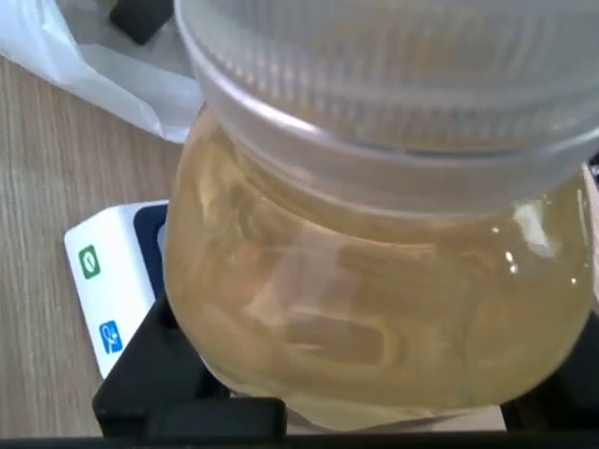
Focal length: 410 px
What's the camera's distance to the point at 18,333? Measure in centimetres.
approx. 22.4 centimetres
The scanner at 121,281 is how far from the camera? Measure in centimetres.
approx. 22.9 centimetres
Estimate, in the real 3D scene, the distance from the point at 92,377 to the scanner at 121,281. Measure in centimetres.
approx. 6.5 centimetres
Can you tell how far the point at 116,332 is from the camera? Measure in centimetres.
approx. 23.0 centimetres
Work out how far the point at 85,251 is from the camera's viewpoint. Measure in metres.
approx. 0.240 metres
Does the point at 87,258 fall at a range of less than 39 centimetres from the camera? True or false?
true
